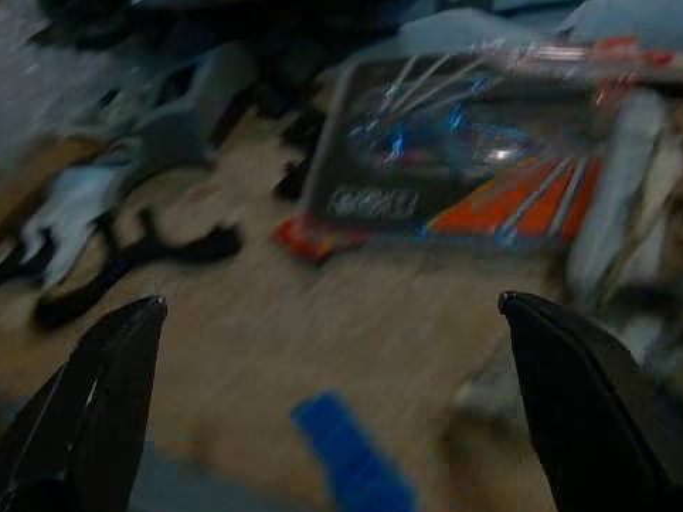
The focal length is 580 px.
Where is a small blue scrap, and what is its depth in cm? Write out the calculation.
Position in the image: (353, 465)
Opposite edges: (333, 496), (395, 464)
Size in pixels = sqrt((395 - 333)^2 + (496 - 464)^2) = 70 px
Real size ≈ 1.9 cm
Distance = focal length * real size / size in pixels = 580 * 1.9 / 70 = 15.7 cm
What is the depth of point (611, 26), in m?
0.26
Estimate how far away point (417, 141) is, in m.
0.24
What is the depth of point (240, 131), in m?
0.31
